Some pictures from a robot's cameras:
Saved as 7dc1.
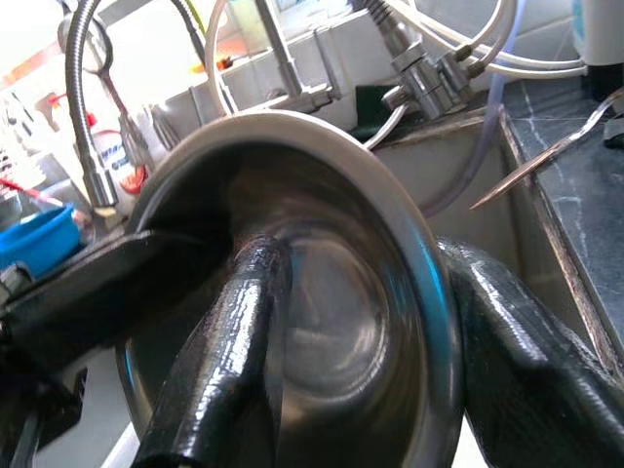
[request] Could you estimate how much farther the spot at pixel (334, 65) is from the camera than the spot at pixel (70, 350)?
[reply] 322 mm
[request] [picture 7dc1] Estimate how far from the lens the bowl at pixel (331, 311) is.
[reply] 138 mm
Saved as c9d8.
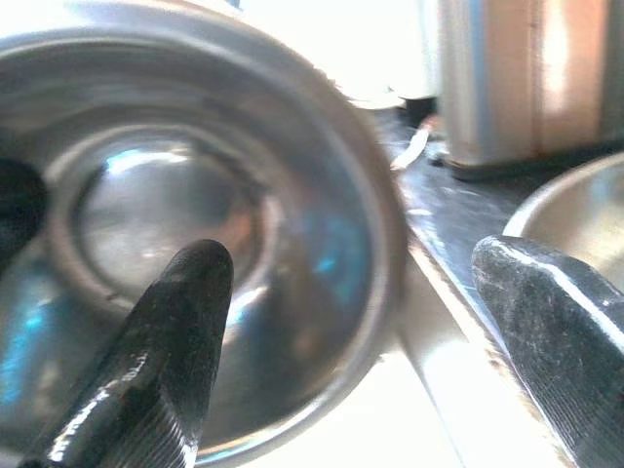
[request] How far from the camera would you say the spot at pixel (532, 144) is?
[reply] 249 mm
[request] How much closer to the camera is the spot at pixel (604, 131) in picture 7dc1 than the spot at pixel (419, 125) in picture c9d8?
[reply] 112 mm
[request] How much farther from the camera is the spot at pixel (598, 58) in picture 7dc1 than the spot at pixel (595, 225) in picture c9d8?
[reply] 111 mm
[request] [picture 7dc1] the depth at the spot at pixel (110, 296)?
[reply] 133 mm
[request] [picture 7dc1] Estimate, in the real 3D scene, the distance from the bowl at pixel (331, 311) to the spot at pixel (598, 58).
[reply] 305 mm
